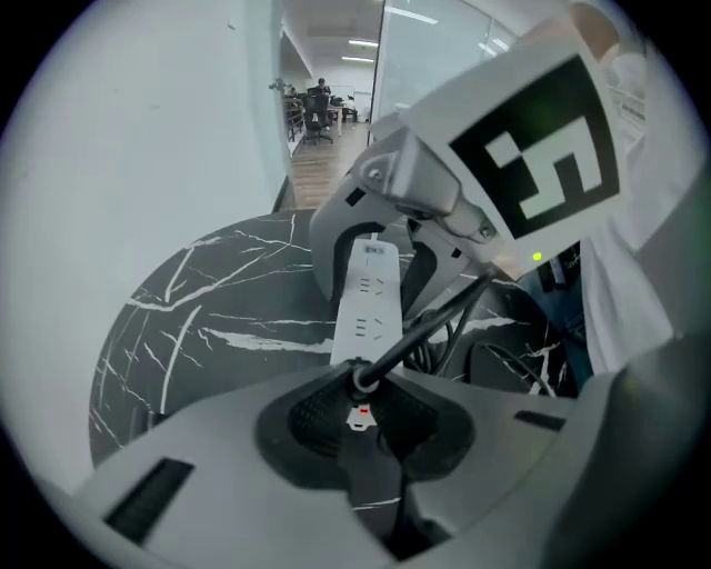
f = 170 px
closest to cam between pixel (x=392, y=160) and pixel (x=390, y=282)?
=> pixel (x=392, y=160)
Check which of pixel (x=387, y=231) and pixel (x=268, y=345) is farther from the camera.
=> pixel (x=387, y=231)
In terms of depth, which comes first from the camera: pixel (x=260, y=341) or pixel (x=354, y=429)?
=> pixel (x=354, y=429)
